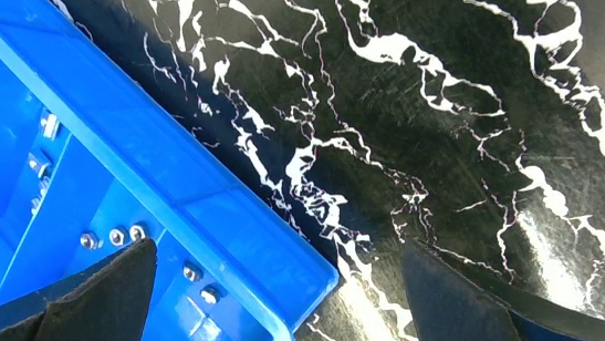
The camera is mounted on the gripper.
Q: Forward gap along the tool axis between gripper tips and the blue tray at pixel (235, 206) in millimetres? Reply in plain English.
A: 73mm more.
Q: How far is the blue tray at pixel (235, 206) laterally from where the fingertips are in millimetres? Reply in plain English.
A: I'd say 25mm left.
